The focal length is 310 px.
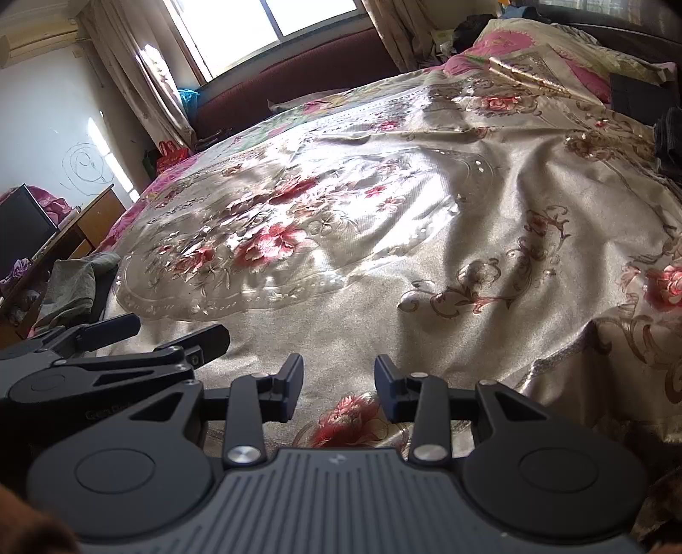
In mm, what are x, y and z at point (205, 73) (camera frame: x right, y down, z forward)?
(-1044, -1706, 1947)

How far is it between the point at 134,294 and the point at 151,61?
2.426m

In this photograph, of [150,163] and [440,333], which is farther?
[150,163]

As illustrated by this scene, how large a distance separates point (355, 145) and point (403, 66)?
5.502 feet

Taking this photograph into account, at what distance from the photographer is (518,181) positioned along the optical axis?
296 millimetres

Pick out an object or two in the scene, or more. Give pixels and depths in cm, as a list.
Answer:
- wooden desk (81, 226): 121.0 cm

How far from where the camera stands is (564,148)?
303 millimetres

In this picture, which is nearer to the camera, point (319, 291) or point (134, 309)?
point (319, 291)

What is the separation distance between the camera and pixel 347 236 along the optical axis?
1.146 feet

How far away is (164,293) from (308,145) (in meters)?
0.462

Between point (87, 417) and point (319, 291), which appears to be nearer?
point (87, 417)

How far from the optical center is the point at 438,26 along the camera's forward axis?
1520mm

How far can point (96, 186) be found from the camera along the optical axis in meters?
1.724

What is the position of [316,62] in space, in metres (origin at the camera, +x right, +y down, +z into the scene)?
(-0.136, -1.536, 1.777)

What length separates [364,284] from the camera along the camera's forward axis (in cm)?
28.1

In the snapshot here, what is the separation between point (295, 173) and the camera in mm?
567

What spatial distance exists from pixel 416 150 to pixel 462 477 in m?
0.495

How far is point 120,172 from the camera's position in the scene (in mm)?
1967
